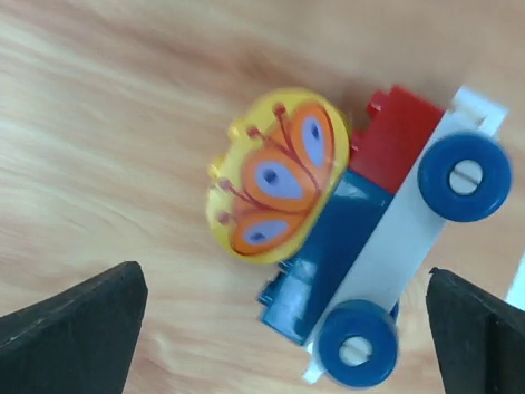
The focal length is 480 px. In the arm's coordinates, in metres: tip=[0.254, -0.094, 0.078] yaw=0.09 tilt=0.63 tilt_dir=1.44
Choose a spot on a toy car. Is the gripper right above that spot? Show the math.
Toy car: pixel (336, 199)
Going straight down, the gripper lands at: (277, 254)
Gap right in the image ≈ 0.020 m
Gap up in the image ≈ 0.019 m
Image right, in the arm's axes = (cos(yaw), sin(yaw)) = (cos(0.09), sin(0.09)) = (0.996, 0.090)
Image up, in the arm's axes = (-sin(yaw), cos(yaw)) = (-0.090, 0.996)
Move = gap right * image right + gap up * image up = 0.020 * (0.996, 0.090) + 0.019 * (-0.090, 0.996) = (0.018, 0.021) m
Target = tip + move = (0.254, -0.094) + (0.018, 0.021) = (0.272, -0.073) m
Length of the move = sqrt(0.018^2 + 0.021^2) = 0.028 m
Lined up (within 0.02 m)? 0.028 >= 0.02, so no
